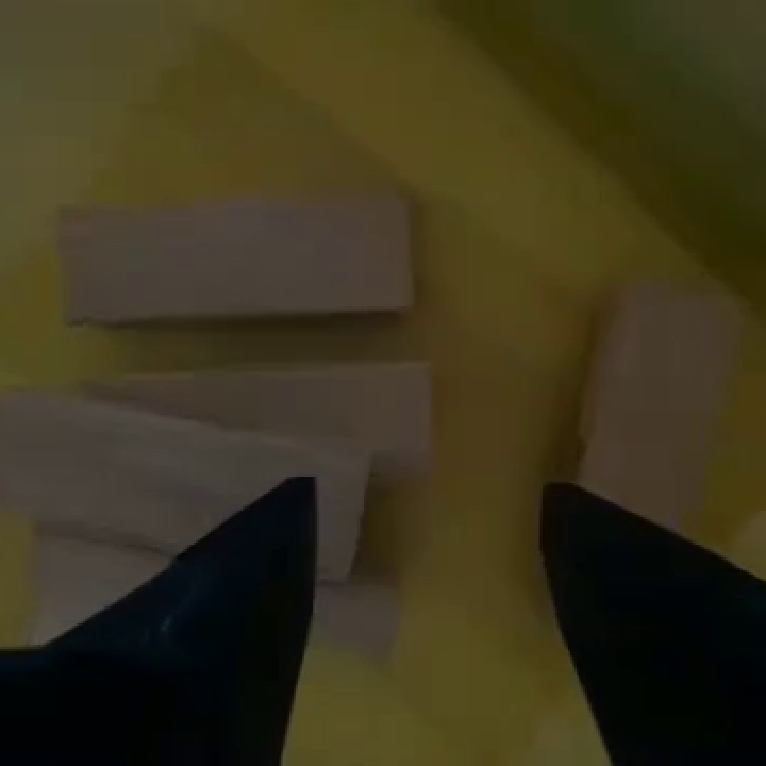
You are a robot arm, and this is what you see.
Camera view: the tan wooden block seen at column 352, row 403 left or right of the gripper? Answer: Left.
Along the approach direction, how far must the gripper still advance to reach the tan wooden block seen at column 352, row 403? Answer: Roughly 3.4 cm.
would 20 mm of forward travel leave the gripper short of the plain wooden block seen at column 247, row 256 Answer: Yes.
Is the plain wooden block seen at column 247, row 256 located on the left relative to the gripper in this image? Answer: Yes.
